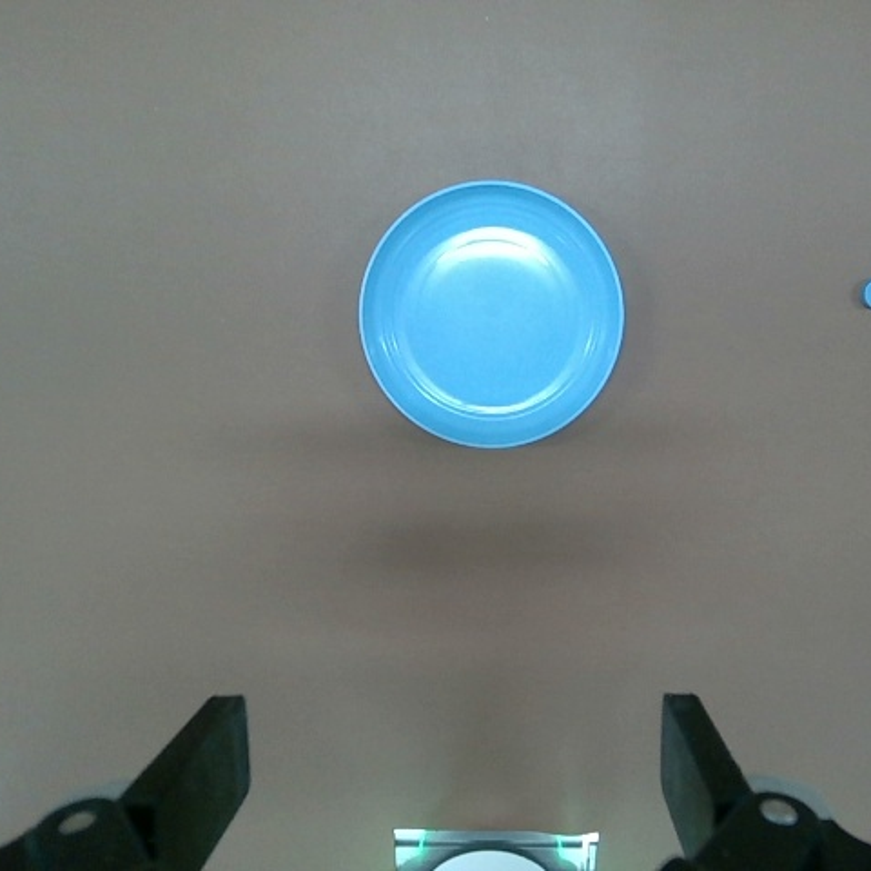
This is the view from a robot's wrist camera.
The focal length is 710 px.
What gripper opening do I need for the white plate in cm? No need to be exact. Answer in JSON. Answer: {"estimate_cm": null}
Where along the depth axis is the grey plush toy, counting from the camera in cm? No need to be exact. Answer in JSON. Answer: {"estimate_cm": null}
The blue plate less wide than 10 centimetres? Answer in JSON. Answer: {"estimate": false}
